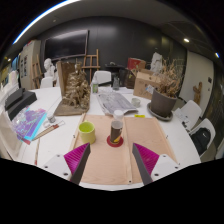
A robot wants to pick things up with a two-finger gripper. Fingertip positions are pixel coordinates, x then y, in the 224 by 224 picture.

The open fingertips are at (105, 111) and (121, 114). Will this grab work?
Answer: No

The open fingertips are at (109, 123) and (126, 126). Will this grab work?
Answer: No

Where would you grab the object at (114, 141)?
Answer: [[109, 118], [125, 121]]

